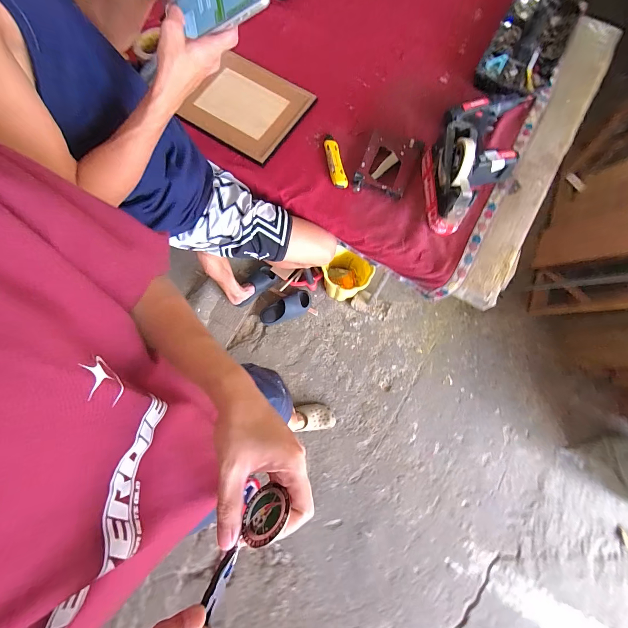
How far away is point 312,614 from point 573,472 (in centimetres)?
119.2

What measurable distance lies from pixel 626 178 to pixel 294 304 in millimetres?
1593

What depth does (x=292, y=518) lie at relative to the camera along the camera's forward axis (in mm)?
243

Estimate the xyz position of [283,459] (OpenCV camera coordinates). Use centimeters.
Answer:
(-2.6, 12.4, 25.2)

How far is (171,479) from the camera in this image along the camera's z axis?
1.100 feet

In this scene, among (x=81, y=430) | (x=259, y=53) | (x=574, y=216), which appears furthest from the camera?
(x=574, y=216)

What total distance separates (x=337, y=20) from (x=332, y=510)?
1.737m

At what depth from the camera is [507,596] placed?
1124 mm

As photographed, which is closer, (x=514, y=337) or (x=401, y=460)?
(x=401, y=460)

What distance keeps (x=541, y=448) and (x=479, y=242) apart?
106.8 centimetres

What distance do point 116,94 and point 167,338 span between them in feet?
1.443

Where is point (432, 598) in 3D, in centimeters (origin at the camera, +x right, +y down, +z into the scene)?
(45.3, 108.7, 112.9)

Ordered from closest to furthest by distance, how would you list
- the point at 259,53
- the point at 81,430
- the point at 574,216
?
the point at 81,430
the point at 259,53
the point at 574,216

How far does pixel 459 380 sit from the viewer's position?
1317 mm

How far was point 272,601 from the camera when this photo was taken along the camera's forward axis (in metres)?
1.144

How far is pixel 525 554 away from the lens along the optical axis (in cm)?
115.2

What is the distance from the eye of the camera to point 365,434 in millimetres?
1277

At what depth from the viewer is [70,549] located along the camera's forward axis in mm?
210

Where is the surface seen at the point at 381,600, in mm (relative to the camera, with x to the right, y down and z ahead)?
(259, 1098, 1131)

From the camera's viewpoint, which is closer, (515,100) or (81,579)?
(81,579)

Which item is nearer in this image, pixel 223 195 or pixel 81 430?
pixel 81 430

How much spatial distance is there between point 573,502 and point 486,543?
1.294ft

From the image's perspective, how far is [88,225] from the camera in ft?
0.704
